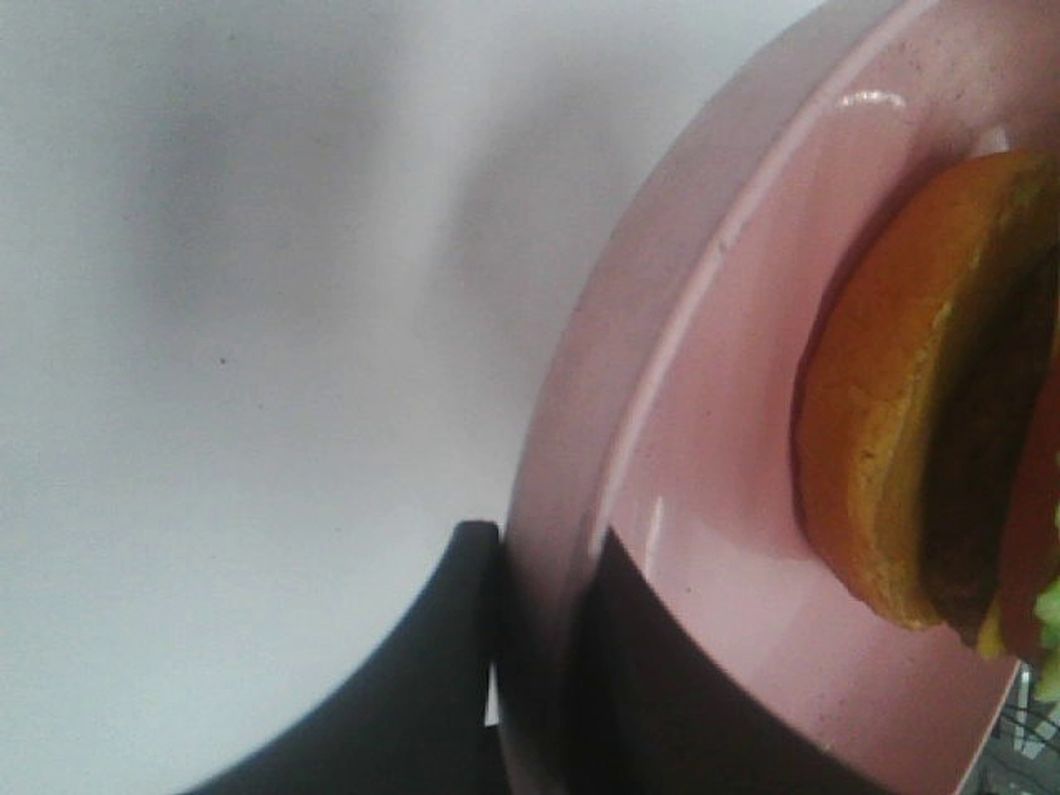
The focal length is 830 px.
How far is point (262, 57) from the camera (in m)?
0.166
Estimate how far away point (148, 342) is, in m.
0.165
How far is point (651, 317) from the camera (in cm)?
9.0
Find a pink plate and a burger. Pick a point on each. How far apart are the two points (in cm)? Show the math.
Pink plate: at (729, 381), depth: about 15.1 cm
Burger: at (903, 431), depth: about 14.7 cm
Gap across the image: about 3.1 cm
Depth gap = 15.1 - 14.7 = 0.4 cm
Total distance = sqrt(gap across the image^2 + depth gap^2) = sqrt(3.1^2 + 0.4^2) = 3.1 cm
